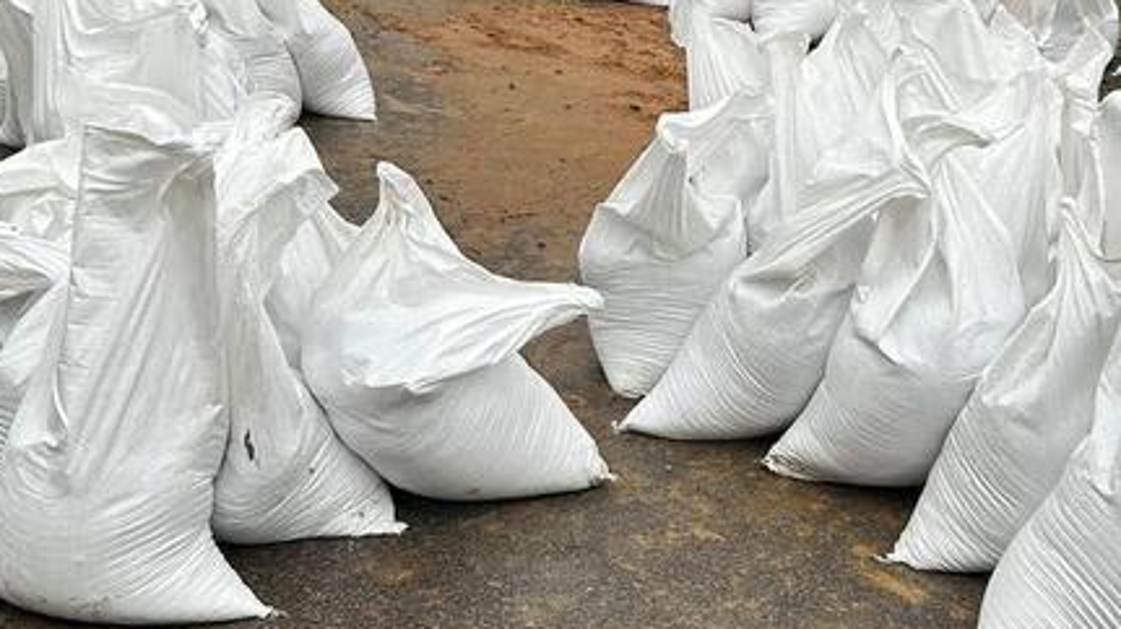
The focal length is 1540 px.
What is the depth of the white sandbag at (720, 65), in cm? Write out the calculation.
Opposite edges: (685, 5), (709, 108)
Real size ≈ 31.0 cm
Size in pixels = √((709 - 685)² + (108 - 5)²) = 106 px
Distance from the camera = focal length × real size / size in pixels = 1540 × 31.0 / 106 = 450.4 cm
